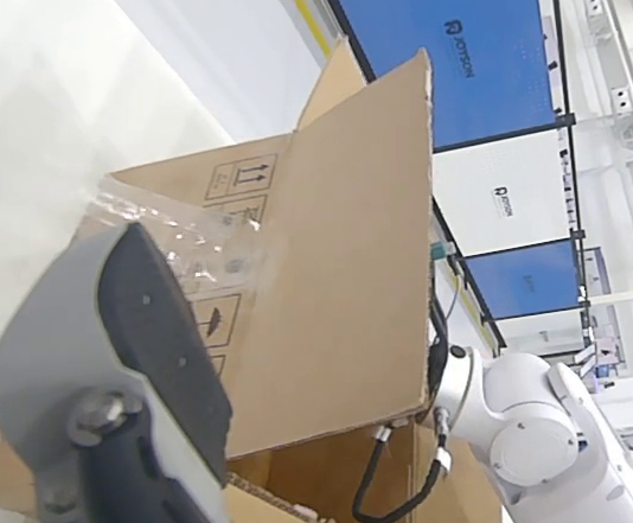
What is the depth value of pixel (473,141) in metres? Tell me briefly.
Close to 3.32 meters.
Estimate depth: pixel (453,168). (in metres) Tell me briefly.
Close to 3.54 meters.
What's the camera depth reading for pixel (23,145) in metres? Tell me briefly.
It's 0.41 meters away.
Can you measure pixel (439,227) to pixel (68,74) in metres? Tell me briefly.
I'd say 3.82 meters.
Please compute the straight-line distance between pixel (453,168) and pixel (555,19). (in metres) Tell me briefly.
Approximately 1.19 meters.
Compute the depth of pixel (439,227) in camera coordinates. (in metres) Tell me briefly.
Pixel (439,227) sits about 4.11 meters away.
